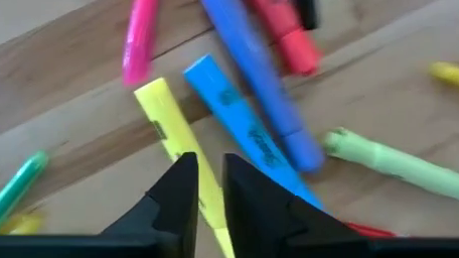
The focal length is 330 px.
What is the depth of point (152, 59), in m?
0.19
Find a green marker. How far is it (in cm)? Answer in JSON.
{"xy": [350, 147], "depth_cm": 19.8}
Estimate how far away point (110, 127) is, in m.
0.19
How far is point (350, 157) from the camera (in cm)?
20.1
